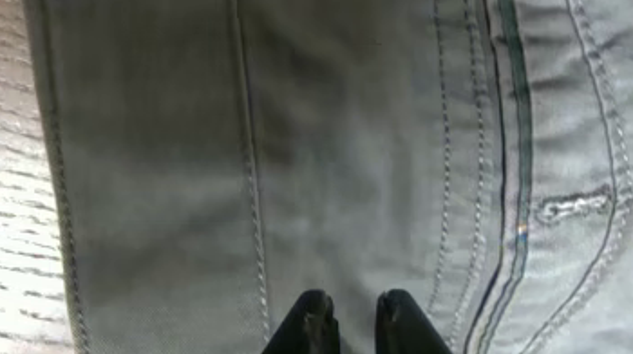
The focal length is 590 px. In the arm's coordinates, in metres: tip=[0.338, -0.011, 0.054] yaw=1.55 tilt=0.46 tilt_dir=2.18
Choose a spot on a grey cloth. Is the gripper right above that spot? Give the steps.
Grey cloth: at (483, 46)
Where the gripper would land: (296, 241)
Error right in the picture ≈ 0.042 m
Error up in the picture ≈ 0.042 m
Picture right, in the arm's axes = (cos(yaw), sin(yaw)) = (cos(1.55), sin(1.55)) = (0.021, 1.000)
Picture up, in the arm's axes = (-sin(yaw), cos(yaw)) = (-1.000, 0.021)
Move = error right · picture right + error up · picture up = 0.042 · (0.021, 1.000) + 0.042 · (-1.000, 0.021) = (-0.041, 0.043) m
Target = tip + move = (0.338, -0.011) + (-0.041, 0.043) = (0.297, 0.032) m
Distance to move = √((-0.041)² + 0.043²) = 0.059 m
Lined up (within 0.02 m)? 0.059 ≥ 0.02, so no
